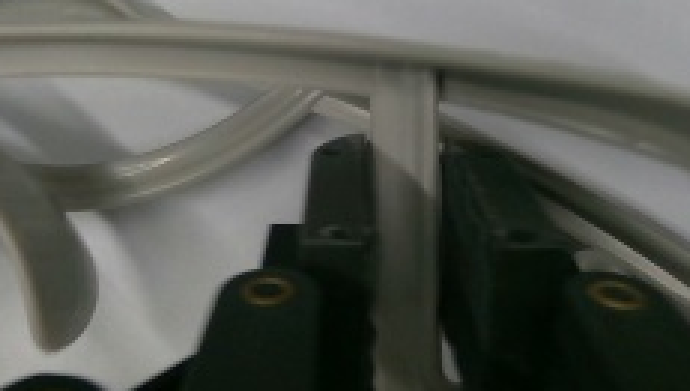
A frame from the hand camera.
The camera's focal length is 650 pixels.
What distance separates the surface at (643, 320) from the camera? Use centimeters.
It's roughly 6.5 cm from the lens.
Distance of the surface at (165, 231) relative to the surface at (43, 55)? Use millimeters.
About 49 mm, straight-line.
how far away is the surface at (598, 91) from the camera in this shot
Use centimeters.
Roughly 8.8 cm from the viewpoint.
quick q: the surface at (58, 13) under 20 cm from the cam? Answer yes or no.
yes
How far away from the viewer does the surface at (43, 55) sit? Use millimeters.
Roughly 92 mm from the viewpoint.
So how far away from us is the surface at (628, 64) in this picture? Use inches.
Around 5.5 in.
